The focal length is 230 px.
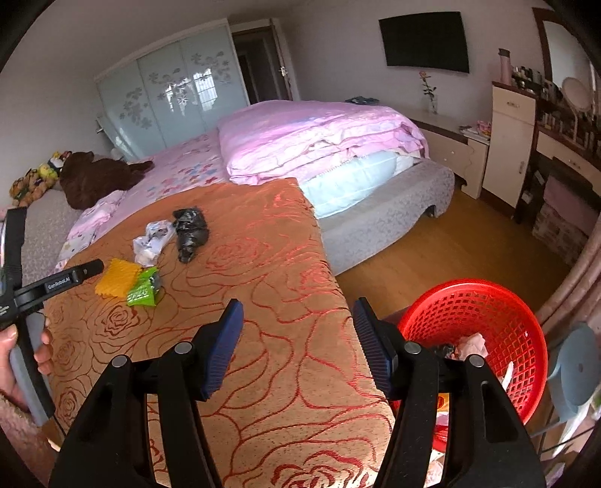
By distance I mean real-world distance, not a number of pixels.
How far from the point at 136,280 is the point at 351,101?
2.519 m

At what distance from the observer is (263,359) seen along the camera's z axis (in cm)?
16.9

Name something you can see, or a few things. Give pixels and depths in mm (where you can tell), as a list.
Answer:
- round red plastic mesh basket (500, 312)
- wide bed (376, 210): 848 mm

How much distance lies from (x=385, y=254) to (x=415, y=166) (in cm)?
45.3

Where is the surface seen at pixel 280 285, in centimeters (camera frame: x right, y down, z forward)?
(-1.7, 3.8, 22.3)

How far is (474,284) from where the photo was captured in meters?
0.219

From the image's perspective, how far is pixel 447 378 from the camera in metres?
0.059

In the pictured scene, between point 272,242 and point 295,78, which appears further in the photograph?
point 295,78

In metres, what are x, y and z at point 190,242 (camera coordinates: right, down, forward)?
(-0.137, -0.006, 0.270)

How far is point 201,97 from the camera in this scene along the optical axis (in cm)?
274.5

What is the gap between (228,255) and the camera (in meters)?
0.271

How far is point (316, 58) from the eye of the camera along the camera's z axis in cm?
256.2

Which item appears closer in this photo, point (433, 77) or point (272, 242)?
point (272, 242)

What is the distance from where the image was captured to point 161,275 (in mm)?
266

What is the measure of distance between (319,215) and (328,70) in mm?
2898

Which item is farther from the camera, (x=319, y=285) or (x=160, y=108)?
(x=160, y=108)

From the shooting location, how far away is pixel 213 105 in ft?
9.492

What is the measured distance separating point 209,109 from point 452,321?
380.3cm
